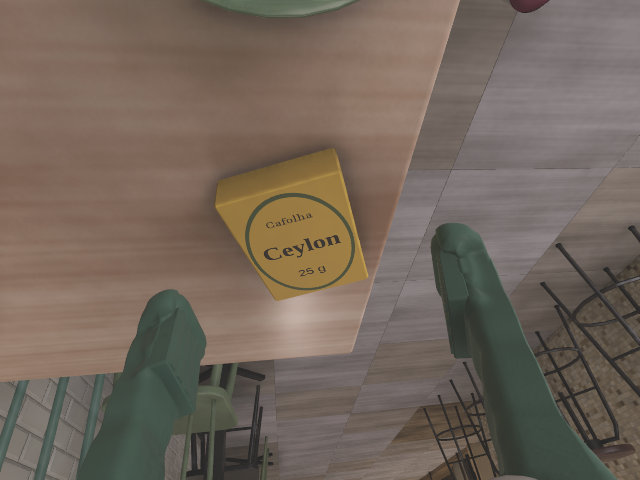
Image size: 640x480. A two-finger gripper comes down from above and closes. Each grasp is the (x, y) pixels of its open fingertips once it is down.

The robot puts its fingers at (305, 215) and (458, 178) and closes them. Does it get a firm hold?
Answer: No

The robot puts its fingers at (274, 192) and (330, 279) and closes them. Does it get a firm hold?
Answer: No

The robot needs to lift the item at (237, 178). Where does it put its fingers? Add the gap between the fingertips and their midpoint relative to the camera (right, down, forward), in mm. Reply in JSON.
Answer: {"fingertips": [[230, 246], [372, 207]], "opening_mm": 83, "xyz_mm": [-11, -7, 196]}

